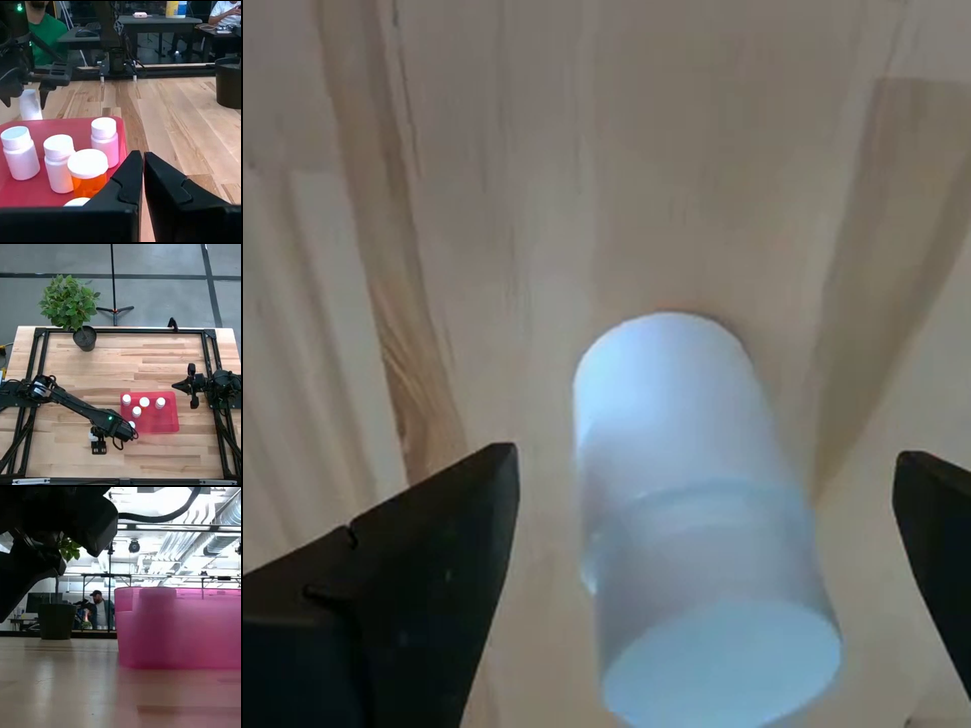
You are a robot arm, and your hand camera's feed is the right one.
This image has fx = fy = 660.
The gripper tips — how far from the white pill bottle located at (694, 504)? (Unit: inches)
0.3in

